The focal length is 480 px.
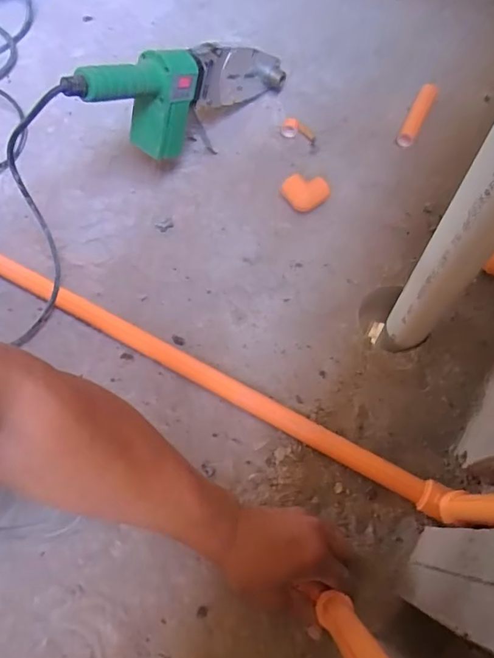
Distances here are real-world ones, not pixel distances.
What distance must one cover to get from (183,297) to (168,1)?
1.982 ft

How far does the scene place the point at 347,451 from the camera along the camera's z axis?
1.688ft

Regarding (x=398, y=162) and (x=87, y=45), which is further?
(x=87, y=45)

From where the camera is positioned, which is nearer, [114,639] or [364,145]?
[114,639]

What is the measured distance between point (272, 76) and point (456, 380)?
52.8 centimetres

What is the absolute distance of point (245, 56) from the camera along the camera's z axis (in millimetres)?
674

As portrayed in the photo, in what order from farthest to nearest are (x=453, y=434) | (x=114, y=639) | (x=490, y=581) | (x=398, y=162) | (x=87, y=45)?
(x=87, y=45) > (x=398, y=162) > (x=453, y=434) > (x=114, y=639) > (x=490, y=581)

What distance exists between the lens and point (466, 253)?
405mm

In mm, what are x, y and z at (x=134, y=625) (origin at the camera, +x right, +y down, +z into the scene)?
(-114, 300, 483)

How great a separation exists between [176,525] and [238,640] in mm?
173

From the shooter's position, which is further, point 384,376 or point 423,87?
point 423,87

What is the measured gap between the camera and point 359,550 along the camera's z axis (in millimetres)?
492

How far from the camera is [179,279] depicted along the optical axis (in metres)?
0.631

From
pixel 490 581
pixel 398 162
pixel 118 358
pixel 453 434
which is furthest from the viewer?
pixel 398 162

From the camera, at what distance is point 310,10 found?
80.3 cm

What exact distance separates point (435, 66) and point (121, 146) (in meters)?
0.508

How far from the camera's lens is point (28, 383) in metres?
0.288

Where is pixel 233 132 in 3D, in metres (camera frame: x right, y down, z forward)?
(-0.020, -0.295, 0.718)

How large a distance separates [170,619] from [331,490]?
0.210 meters

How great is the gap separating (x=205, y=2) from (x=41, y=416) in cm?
84.0

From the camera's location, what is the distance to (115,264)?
2.116 feet

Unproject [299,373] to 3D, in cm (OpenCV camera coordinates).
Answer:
(6.4, 5.3, 57.8)

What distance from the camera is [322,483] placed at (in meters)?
0.522
